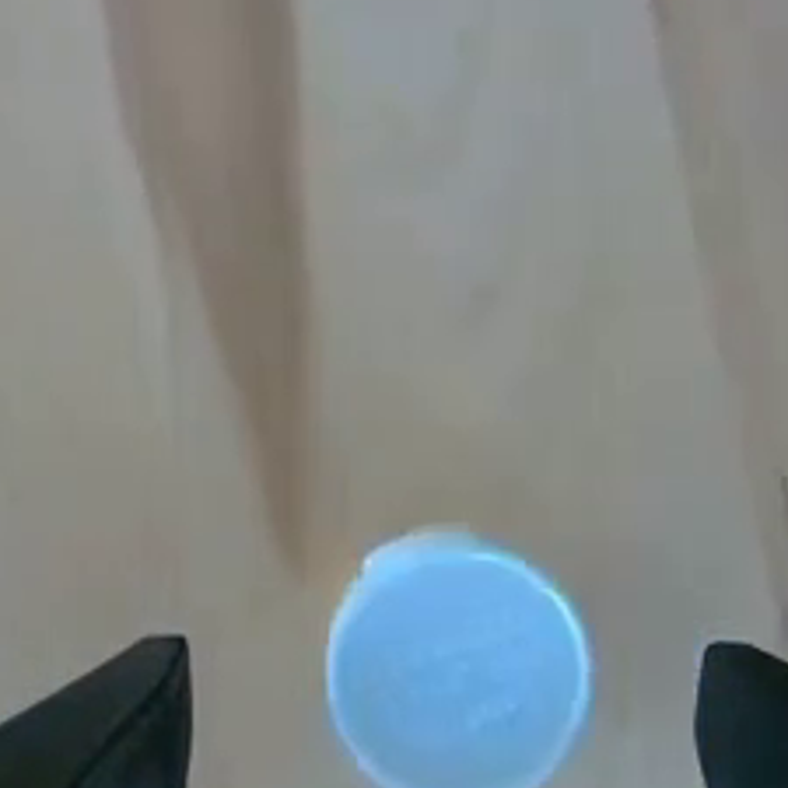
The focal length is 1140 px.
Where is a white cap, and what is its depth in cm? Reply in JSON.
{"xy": [457, 674], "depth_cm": 11.2}
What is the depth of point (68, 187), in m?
0.172
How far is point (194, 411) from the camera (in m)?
0.173
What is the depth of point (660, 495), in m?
0.177
